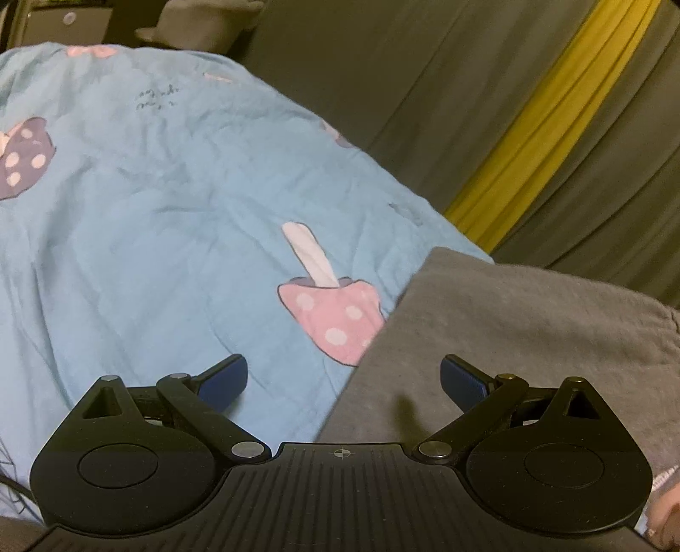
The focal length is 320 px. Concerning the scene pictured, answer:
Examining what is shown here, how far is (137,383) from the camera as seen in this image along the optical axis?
0.135m

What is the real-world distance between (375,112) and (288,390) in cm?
123.6

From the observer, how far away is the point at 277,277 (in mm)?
245

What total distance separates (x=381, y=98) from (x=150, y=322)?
1.253 meters

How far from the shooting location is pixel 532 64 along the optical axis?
2.548 ft

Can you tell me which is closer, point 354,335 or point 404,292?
point 354,335

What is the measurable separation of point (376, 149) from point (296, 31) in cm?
72.8

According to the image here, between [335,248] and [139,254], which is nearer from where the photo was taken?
[139,254]

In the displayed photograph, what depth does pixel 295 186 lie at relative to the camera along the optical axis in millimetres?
350

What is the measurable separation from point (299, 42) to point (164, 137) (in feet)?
4.226

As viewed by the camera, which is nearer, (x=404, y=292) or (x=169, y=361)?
(x=169, y=361)

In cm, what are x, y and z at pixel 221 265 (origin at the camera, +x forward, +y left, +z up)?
(22.1, 8.8, 1.2)

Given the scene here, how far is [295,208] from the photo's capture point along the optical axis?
32.0 cm

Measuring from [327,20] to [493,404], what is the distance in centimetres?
154.4

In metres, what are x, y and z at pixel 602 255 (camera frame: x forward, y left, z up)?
(0.917, -1.011, 0.099)

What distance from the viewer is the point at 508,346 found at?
21.2cm

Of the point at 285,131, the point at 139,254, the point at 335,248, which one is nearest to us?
the point at 139,254

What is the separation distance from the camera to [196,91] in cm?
36.9

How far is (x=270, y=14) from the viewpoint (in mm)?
1146

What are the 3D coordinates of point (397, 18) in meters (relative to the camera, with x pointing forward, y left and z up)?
(0.928, -0.225, 1.048)

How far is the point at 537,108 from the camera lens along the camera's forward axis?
841 mm

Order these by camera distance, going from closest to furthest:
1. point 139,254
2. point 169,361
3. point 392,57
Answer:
1. point 169,361
2. point 139,254
3. point 392,57

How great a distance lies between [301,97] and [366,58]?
1.165ft
